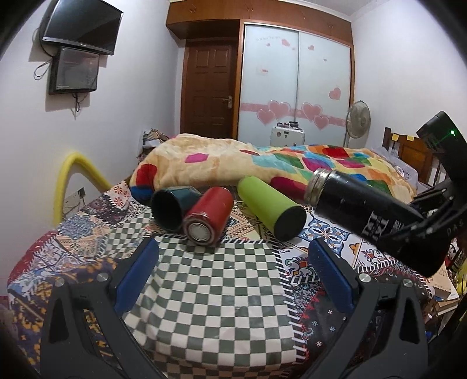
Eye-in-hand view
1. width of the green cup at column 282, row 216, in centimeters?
5.9
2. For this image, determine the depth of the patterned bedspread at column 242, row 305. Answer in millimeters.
168
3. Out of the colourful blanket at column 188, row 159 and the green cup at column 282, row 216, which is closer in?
green cup
